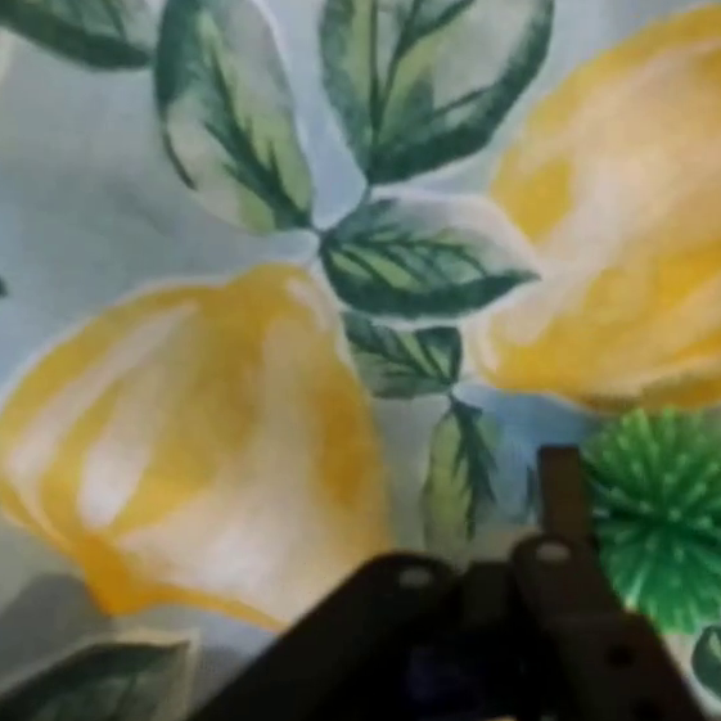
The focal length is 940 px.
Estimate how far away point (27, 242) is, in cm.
14.6
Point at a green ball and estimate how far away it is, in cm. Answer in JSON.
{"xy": [676, 521], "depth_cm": 15.4}
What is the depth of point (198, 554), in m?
0.161
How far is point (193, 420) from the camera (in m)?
0.155
